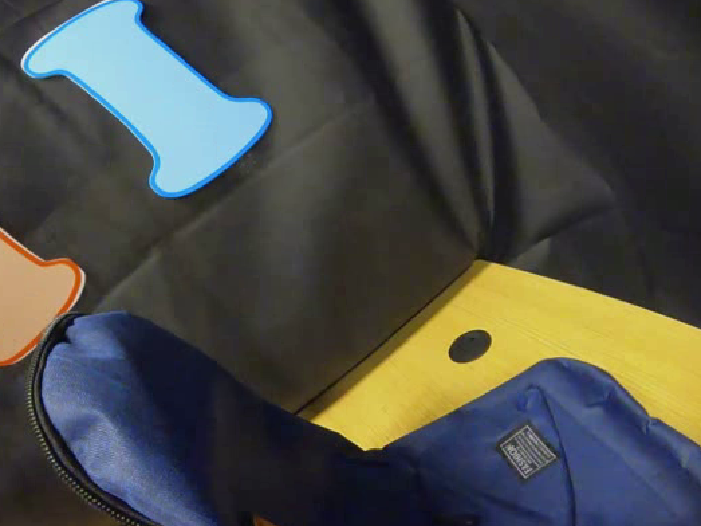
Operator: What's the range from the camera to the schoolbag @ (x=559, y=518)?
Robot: 0.221 m
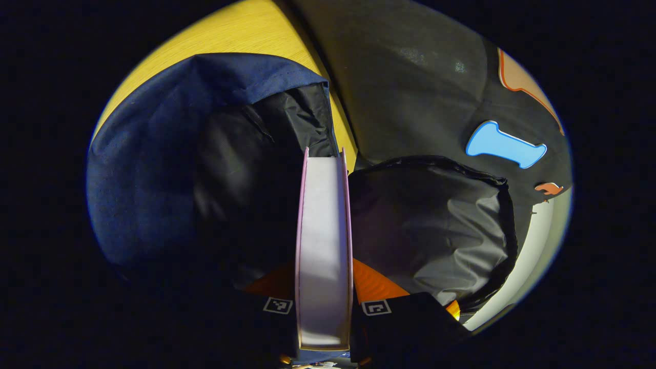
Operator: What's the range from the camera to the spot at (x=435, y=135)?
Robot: 0.327 m
